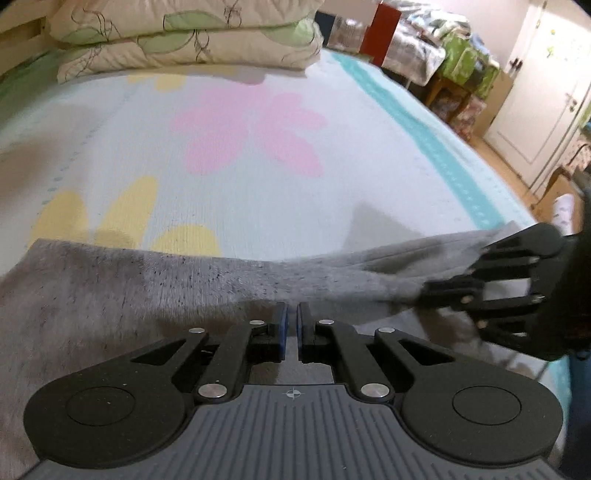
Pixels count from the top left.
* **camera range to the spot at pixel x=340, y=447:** 0.041 m
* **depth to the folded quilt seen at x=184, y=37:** 0.423 m
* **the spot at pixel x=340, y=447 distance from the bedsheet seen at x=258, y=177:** 0.263 m
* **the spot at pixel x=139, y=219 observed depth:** 0.208 m
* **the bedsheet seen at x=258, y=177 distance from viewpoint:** 0.276 m
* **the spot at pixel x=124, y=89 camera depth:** 0.365 m
